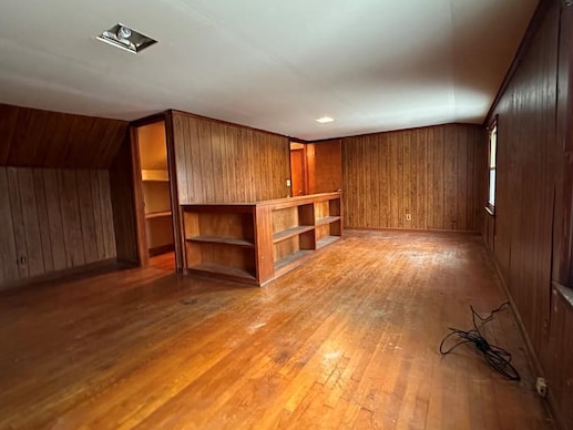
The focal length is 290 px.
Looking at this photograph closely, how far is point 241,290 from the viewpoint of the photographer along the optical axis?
3.36m

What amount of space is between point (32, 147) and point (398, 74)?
4.55m

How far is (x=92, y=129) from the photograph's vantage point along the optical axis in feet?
13.5

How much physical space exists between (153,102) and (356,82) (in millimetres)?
2389

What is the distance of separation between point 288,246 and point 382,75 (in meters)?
2.72

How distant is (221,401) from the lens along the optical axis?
164cm

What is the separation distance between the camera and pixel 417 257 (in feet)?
14.8

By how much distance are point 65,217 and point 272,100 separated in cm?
352

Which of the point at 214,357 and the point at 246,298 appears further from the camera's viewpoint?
the point at 246,298

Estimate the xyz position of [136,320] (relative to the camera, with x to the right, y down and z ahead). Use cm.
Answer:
(-136, 96, 270)

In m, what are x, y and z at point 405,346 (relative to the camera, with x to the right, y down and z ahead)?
(0.84, 0.93, 2.11)

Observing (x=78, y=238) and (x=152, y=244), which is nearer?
(x=78, y=238)

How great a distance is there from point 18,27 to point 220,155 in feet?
10.2

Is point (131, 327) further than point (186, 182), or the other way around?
point (186, 182)

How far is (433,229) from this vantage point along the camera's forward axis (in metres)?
6.30

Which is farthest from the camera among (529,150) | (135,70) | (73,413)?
(135,70)

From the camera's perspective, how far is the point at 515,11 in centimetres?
182

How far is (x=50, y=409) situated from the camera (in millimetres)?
1646

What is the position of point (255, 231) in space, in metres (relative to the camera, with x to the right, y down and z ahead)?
(-0.36, 0.18, 3.43)

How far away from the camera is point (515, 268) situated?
2.50 m

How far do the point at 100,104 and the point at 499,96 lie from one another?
4.83 meters

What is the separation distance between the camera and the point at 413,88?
133 inches

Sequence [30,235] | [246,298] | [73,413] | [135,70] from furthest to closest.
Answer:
[30,235] > [246,298] > [135,70] > [73,413]
